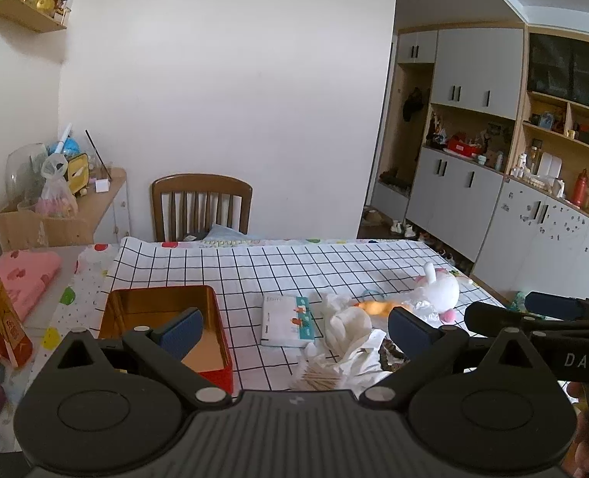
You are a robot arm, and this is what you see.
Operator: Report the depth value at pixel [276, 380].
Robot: Around 37.4 cm
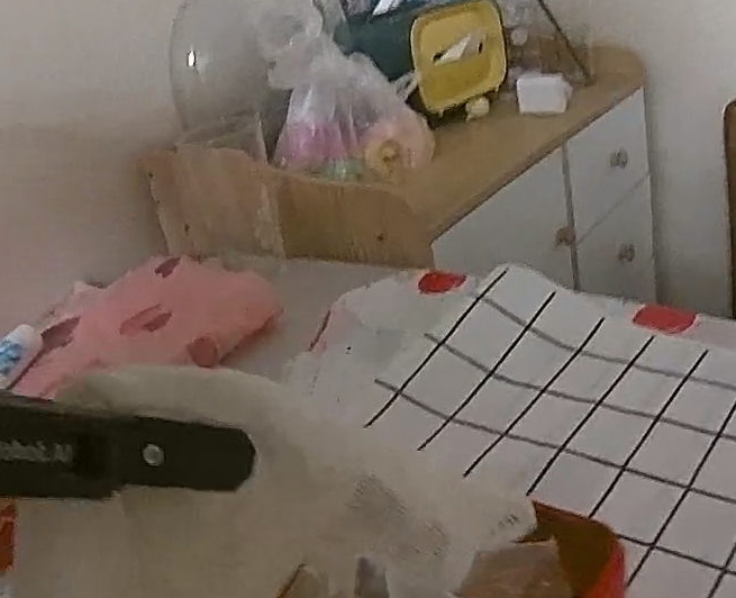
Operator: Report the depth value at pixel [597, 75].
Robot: Around 109.4 cm
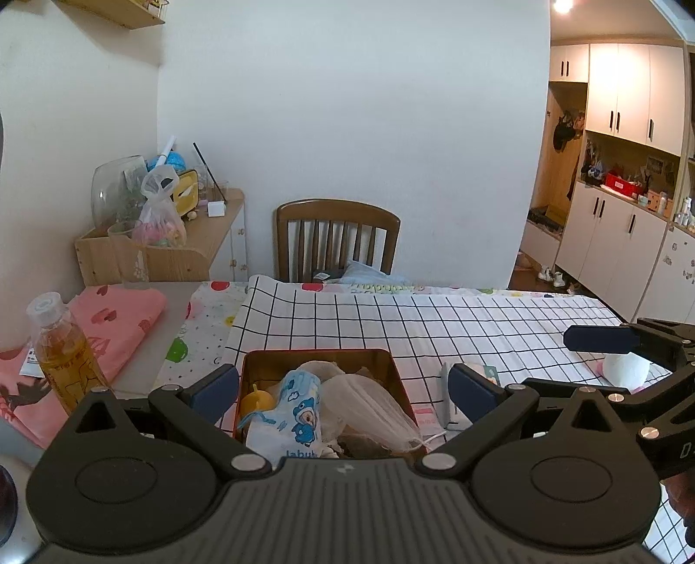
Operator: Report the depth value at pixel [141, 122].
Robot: Around 81.8 cm
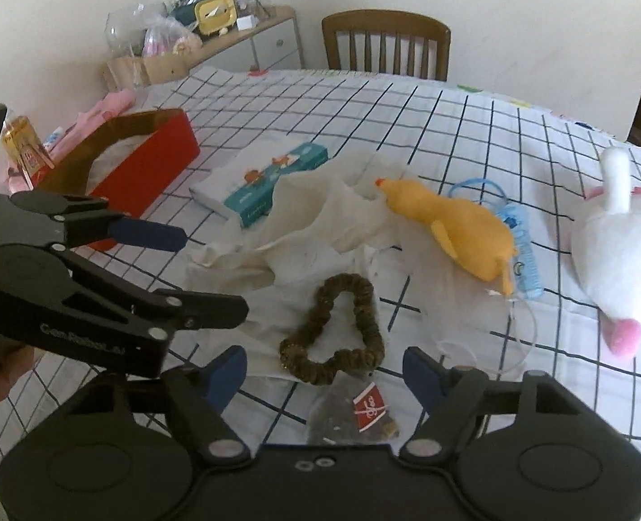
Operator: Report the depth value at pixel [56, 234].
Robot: Around 12.9 cm
